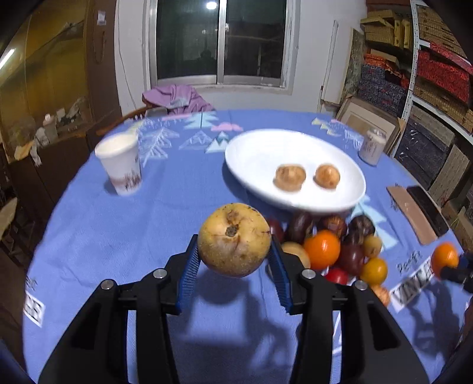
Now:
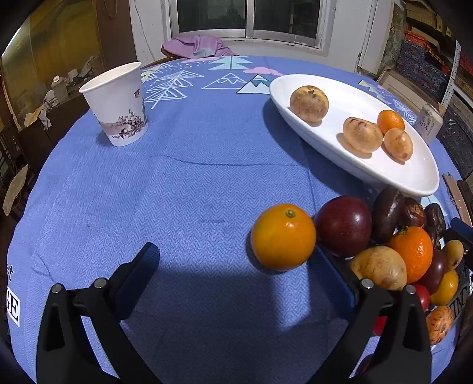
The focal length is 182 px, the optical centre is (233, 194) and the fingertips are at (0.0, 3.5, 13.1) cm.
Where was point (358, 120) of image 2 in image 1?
[284, 167]
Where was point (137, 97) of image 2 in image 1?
[136, 162]
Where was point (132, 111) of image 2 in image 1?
[133, 171]
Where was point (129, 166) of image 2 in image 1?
[134, 208]
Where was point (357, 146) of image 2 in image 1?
[285, 185]
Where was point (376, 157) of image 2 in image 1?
[305, 189]
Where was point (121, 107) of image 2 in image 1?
[126, 169]
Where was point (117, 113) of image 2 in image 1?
[124, 173]
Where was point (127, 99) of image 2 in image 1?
[130, 164]
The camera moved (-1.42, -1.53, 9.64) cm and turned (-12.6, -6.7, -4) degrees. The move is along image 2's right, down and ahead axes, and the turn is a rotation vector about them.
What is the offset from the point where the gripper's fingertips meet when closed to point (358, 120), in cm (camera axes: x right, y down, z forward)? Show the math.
Match in image 1: (284, 167)
Lens distortion: too large to triangulate
Depth ≈ 14.0 cm
Right of the camera ≈ 12.5 cm
Down from the camera ≈ -7.5 cm
Offset = (right, down, depth) − fingertips = (12.5, -7.5, 14.0) − (0.0, 3.5, 13.1) = (12.5, -11.0, 0.9) cm
Would the fingertips close on that exact spot? no
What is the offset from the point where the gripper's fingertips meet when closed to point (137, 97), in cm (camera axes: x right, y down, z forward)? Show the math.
Match in image 1: (136, 162)
Lens distortion: too large to triangulate
Depth ≈ 15.0 cm
Right of the camera ≈ -10.1 cm
Down from the camera ≈ -10.1 cm
Offset = (right, down, depth) − fingertips = (-10.1, -10.1, 15.0) − (0.0, 3.5, 13.1) = (-10.1, -13.6, 1.9) cm
Would the fingertips close on that exact spot? no
